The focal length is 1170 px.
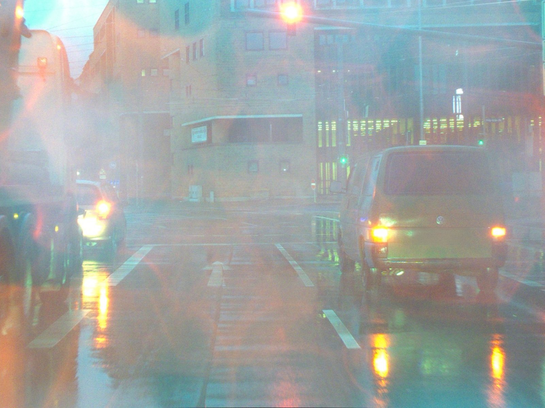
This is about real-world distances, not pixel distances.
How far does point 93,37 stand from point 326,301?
6297 millimetres

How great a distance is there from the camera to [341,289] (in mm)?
14694

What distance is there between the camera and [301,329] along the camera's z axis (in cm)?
1437

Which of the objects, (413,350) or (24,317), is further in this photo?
(413,350)

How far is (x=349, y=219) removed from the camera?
14.6 meters

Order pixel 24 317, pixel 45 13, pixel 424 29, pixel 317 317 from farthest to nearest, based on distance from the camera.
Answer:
pixel 424 29, pixel 317 317, pixel 45 13, pixel 24 317

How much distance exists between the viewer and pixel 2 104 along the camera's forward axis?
9094 mm

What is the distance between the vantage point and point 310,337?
47.4 ft

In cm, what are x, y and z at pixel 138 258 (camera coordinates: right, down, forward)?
(-259, 105, 2253)

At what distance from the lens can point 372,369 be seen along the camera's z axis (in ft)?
47.6

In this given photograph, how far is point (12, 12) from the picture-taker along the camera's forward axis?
9.04 m

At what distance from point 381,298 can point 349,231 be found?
3.01 feet

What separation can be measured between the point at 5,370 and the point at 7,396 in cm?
18

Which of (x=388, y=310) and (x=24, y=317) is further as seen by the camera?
(x=388, y=310)

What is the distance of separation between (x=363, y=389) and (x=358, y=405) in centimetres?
20

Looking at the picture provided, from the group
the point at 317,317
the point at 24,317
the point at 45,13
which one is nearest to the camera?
the point at 24,317

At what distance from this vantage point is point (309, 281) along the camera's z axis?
1453cm

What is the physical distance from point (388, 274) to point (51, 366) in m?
6.99

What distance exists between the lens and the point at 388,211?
47.6 feet

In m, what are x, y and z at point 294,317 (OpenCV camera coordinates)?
(0.27, 1.39, 14.44)

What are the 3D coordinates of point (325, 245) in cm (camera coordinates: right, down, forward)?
(67, 52, 1462)

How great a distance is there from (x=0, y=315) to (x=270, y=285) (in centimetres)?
657

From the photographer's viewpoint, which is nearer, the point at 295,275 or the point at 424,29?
the point at 295,275
